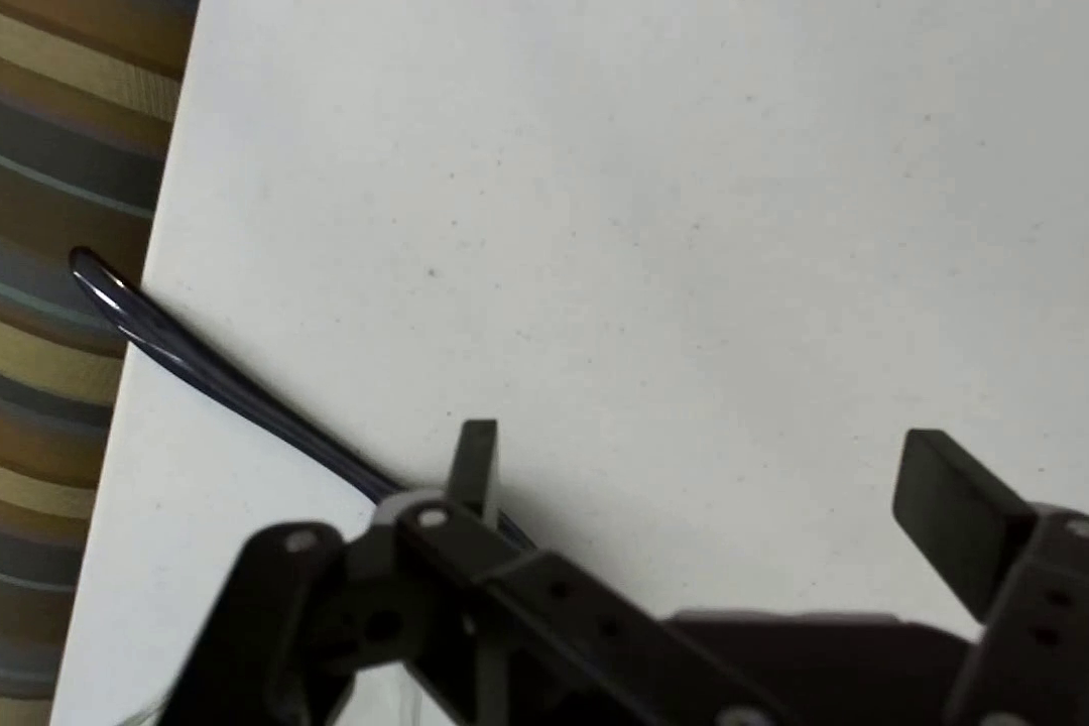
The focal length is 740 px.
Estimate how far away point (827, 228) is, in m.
0.22
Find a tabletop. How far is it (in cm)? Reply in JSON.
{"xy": [678, 252], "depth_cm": 23.4}
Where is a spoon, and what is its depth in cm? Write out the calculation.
Pixel: (259, 403)
Edge pixels: (69, 265), (380, 501)
Size in the image = √((380 - 69)² + (501 - 265)²) = 390 px
True size ≈ 14.7 cm
Distance from the camera = focal length × true size / size in the image = 740 × 14.7 / 390 = 27.9 cm
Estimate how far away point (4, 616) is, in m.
0.39
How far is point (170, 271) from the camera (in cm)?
26.8
